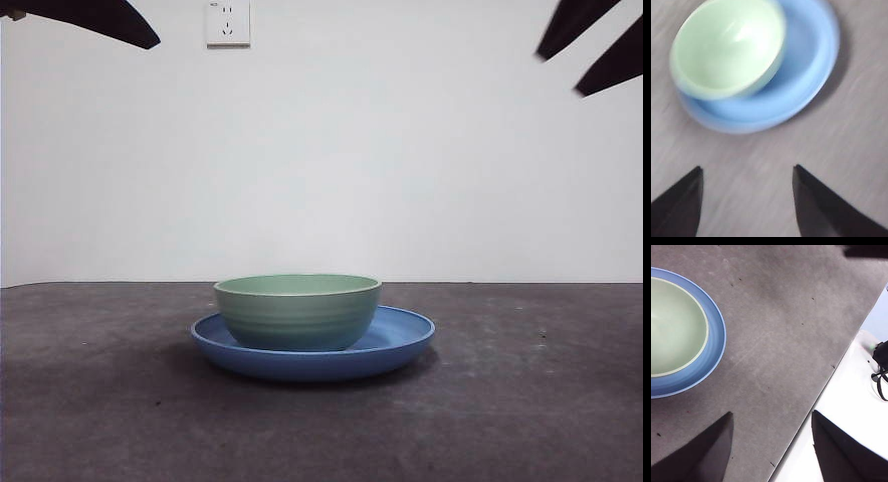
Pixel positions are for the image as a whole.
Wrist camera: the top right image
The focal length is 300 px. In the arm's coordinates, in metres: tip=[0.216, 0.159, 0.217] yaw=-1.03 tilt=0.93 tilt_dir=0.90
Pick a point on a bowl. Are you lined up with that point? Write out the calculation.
Bowl: pixel (728, 42)
Where the gripper would land, going straight down: (835, 226)
Error right in the image ≈ -0.106 m
Error up in the image ≈ 0.226 m
Image right, in the arm's axes = (cos(yaw), sin(yaw)) = (cos(-1.03), sin(-1.03)) = (0.515, -0.857)
Image up, in the arm's axes = (-sin(yaw), cos(yaw)) = (0.857, 0.515)
Move = error right × image right + error up × image up = -0.106 × (0.515, -0.857) + 0.226 × (0.857, 0.515) = (0.139, 0.207) m
Target = tip + move = (0.216, 0.159) + (0.139, 0.207) = (0.355, 0.366) m
Length of the move = √(0.139² + 0.207²) = 0.249 m
Lined up (within 0.02 m)? 0.249 ≥ 0.02, so no
